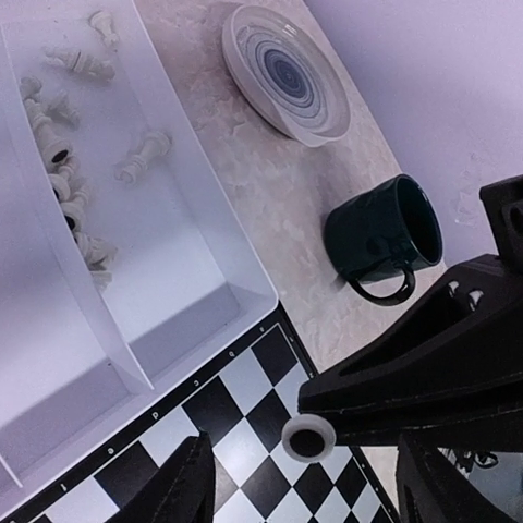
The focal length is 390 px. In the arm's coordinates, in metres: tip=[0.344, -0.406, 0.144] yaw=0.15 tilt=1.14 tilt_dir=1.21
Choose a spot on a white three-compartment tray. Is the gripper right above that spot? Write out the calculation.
White three-compartment tray: pixel (57, 362)
Where the gripper would land: (134, 439)
Gap right in the picture ≈ -0.042 m
Gap up in the picture ≈ 0.033 m
Picture right, in the arm's axes = (cos(yaw), sin(yaw)) = (cos(0.15), sin(0.15)) = (0.989, 0.149)
Picture up, in the arm's axes = (-sin(yaw), cos(yaw)) = (-0.149, 0.989)
Move = gap right × picture right + gap up × picture up = -0.042 × (0.989, 0.149) + 0.033 × (-0.149, 0.989) = (-0.046, 0.026) m
New position = tip + move = (0.344, -0.406) + (-0.046, 0.026) = (0.298, -0.380) m
Length of the move = √((-0.046)² + 0.026²) = 0.053 m
Lined up (within 0.02 m)? 0.053 ≥ 0.02, so no
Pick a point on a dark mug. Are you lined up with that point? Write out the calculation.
Dark mug: pixel (381, 234)
Where the gripper would land: (134, 439)
Gap right in the picture ≈ 0.172 m
Gap up in the picture ≈ 0.166 m
Picture right, in the arm's axes = (cos(yaw), sin(yaw)) = (cos(0.15), sin(0.15)) = (0.989, 0.149)
Picture up, in the arm's axes = (-sin(yaw), cos(yaw)) = (-0.149, 0.989)
Move = gap right × picture right + gap up × picture up = 0.172 × (0.989, 0.149) + 0.166 × (-0.149, 0.989) = (0.145, 0.190) m
New position = tip + move = (0.344, -0.406) + (0.145, 0.190) = (0.489, -0.216) m
Length of the move = √(0.145² + 0.190²) = 0.239 m
Lined up (within 0.02 m)? 0.239 ≥ 0.02, so no
